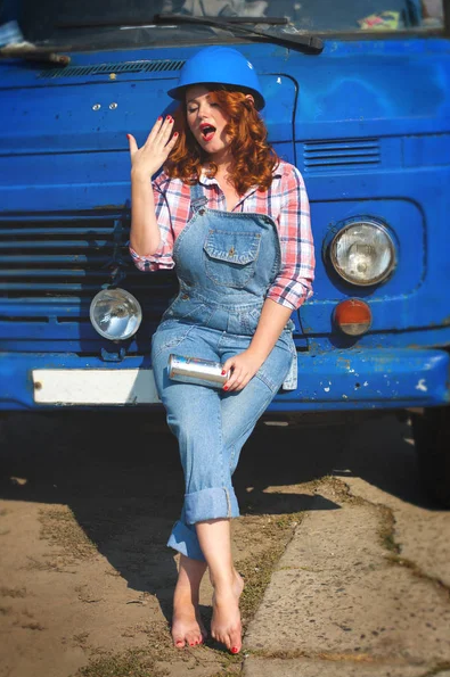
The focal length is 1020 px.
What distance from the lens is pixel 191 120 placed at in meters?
3.12

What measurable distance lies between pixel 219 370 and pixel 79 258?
0.78 metres

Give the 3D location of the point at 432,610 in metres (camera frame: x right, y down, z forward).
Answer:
(0.63, 0.83, 3.10)

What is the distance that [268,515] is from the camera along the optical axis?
4.02 metres

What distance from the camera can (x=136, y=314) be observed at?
345cm

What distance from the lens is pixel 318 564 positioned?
138 inches

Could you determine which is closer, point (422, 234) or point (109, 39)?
point (422, 234)

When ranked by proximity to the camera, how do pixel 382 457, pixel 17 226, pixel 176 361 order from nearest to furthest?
pixel 176 361 → pixel 17 226 → pixel 382 457

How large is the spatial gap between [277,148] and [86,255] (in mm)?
743

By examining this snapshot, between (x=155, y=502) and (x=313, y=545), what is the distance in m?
0.80

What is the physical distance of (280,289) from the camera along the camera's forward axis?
10.2ft

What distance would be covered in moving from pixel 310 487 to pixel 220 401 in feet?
4.60

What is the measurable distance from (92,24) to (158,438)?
2122 millimetres

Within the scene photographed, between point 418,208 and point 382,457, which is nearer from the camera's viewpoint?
point 418,208

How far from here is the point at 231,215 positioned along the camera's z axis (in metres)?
3.07

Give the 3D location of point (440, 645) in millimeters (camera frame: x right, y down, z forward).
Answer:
(605, 864, 2866)

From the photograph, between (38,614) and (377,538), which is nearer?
(38,614)

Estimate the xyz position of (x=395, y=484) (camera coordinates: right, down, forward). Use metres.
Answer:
(0.73, 0.62, 4.34)

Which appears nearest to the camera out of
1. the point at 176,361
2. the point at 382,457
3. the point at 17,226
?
the point at 176,361

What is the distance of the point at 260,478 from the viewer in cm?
445

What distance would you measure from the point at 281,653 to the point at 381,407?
909 millimetres

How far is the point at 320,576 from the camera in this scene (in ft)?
11.2

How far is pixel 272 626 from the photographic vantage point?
303 centimetres
